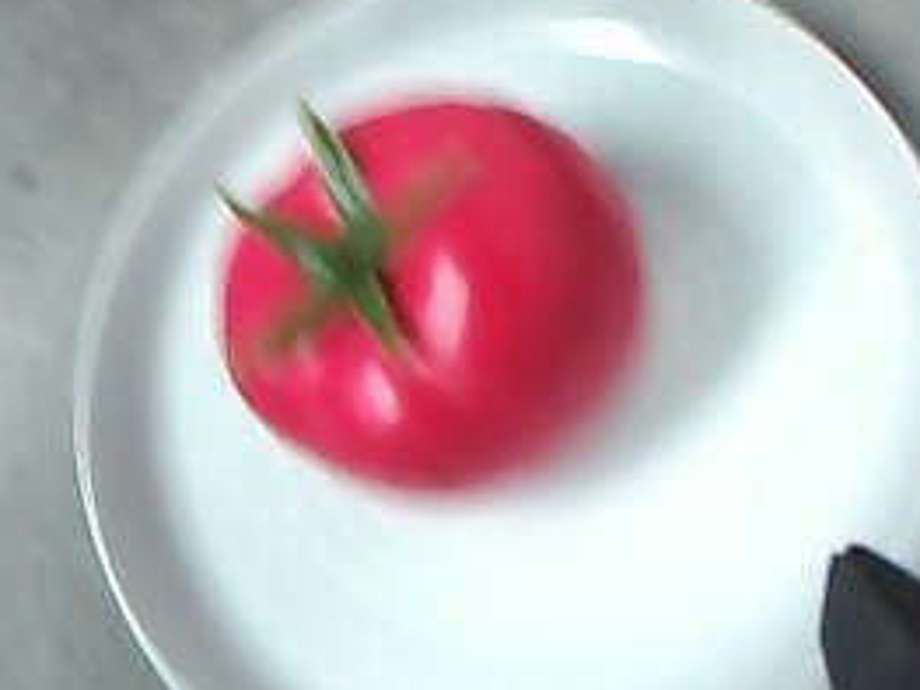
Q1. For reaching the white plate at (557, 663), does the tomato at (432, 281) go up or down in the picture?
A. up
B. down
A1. B

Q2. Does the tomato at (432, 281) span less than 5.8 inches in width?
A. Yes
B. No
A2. A

